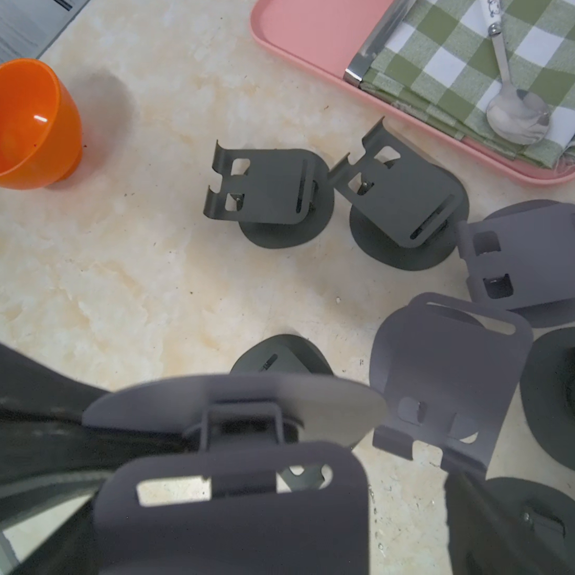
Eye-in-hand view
Up or down in image to aim the jaws at the pink tray at 318,10: up
the pink tray at 318,10 horizontal offset from tool tip: right 2.0 cm
gripper-frame offset to the spoon at 517,109: right 15.5 cm / up 7.8 cm / forward 20.8 cm
the pink tray at 318,10 forward distance from tips along the approach axis: 32.9 cm
